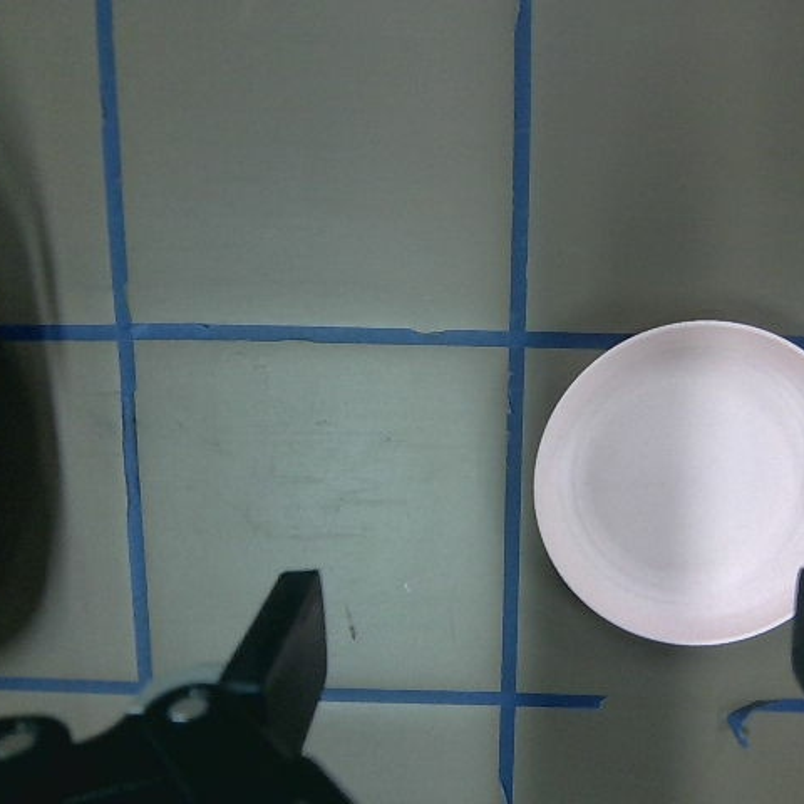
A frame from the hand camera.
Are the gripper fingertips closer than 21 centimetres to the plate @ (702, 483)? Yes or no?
no
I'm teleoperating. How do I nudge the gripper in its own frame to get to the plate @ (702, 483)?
right 10.5 centimetres, then down 7.9 centimetres, then forward 31.5 centimetres
